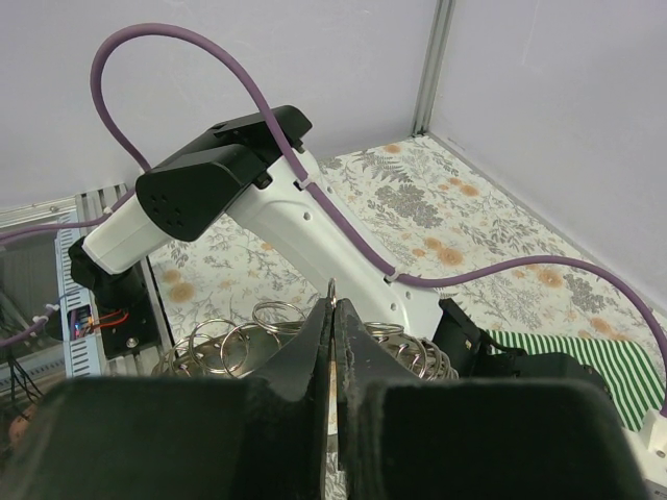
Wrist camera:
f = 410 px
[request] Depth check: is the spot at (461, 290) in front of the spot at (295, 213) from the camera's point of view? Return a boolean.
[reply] False
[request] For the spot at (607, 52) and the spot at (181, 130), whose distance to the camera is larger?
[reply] Given the spot at (607, 52) and the spot at (181, 130), the farther one from the lens is the spot at (181, 130).
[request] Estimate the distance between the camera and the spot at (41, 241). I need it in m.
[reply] By my estimate, the spot at (41, 241) is 0.713 m from the camera.
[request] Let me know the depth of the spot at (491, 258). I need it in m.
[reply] The depth of the spot at (491, 258) is 0.721 m.
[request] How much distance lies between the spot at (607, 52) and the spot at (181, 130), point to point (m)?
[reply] From the spot at (607, 52) to the spot at (181, 130) it is 0.750 m.
